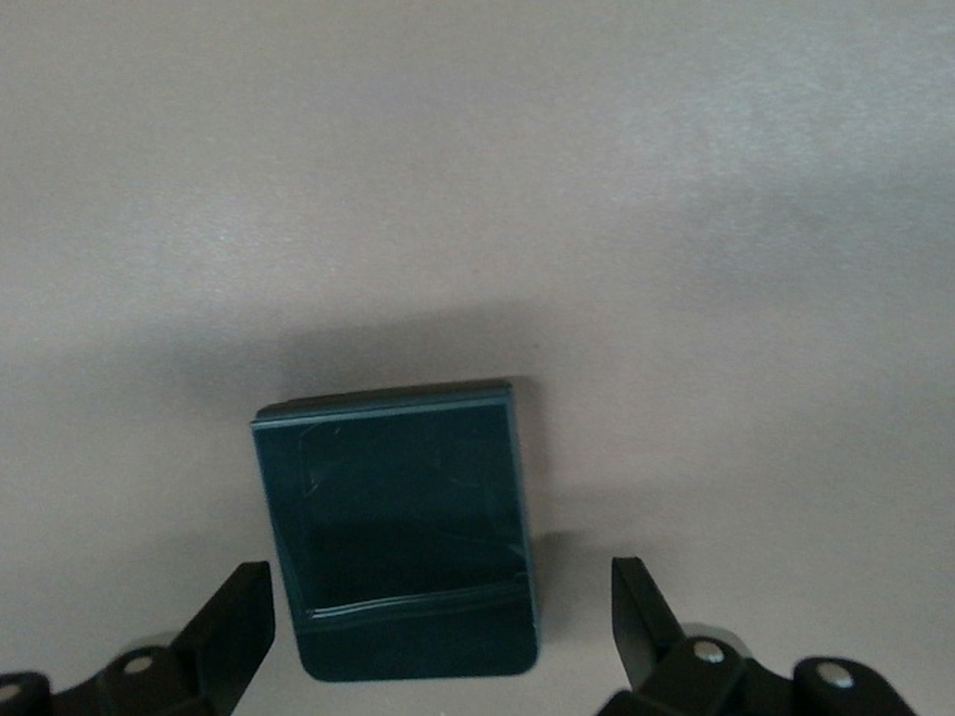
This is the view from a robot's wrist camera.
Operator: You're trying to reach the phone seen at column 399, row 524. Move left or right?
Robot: Looks like left.
